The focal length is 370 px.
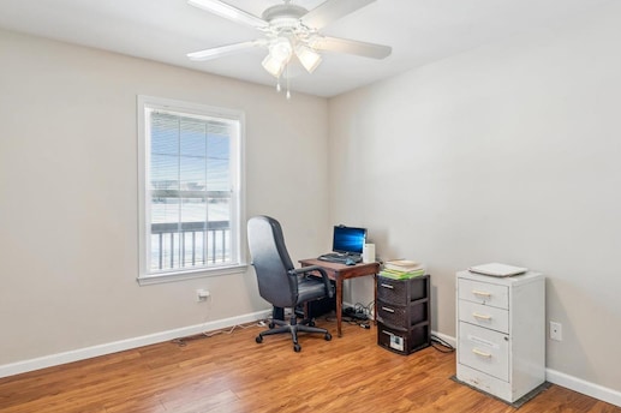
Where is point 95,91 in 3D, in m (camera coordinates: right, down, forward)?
(-1.73, -0.92, 2.95)

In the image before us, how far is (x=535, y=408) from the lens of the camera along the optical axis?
2.20m

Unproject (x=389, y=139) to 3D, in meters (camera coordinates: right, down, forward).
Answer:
(0.80, -0.67, 3.64)

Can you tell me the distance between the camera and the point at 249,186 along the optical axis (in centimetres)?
378

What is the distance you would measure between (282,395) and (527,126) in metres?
2.51

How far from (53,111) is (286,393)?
8.77ft

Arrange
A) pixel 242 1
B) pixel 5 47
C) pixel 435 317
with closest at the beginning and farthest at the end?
pixel 242 1 < pixel 5 47 < pixel 435 317

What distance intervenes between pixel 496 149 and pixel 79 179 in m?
3.26

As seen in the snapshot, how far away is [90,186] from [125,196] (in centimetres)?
26

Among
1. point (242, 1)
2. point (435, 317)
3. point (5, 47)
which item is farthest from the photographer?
point (435, 317)

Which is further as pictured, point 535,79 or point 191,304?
point 191,304

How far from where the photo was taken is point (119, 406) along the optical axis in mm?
2296

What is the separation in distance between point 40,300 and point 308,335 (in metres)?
2.14

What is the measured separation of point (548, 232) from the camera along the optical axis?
2506 millimetres

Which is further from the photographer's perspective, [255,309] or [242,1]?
[255,309]

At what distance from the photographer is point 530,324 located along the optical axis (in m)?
2.38

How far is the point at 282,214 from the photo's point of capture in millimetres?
4034

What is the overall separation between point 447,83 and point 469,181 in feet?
2.88

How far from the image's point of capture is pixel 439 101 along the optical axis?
3.18 m

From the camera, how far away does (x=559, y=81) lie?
243cm

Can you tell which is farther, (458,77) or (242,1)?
(458,77)

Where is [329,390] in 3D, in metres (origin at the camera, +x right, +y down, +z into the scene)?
(0.13, 1.21, 2.43)

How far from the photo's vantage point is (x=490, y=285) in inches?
93.1
